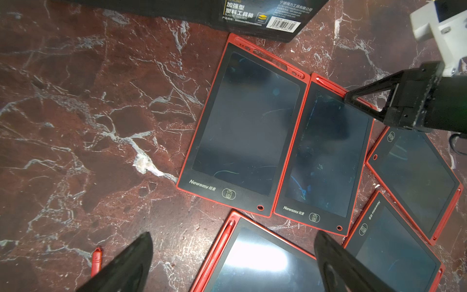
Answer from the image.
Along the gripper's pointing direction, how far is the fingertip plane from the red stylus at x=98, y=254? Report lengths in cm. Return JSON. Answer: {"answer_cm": 5.5}
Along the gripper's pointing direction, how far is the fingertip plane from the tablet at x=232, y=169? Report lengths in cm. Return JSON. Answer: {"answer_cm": 13.1}
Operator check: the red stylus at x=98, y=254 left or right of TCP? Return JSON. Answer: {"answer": "left"}
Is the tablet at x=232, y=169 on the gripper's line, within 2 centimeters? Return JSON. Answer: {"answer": false}
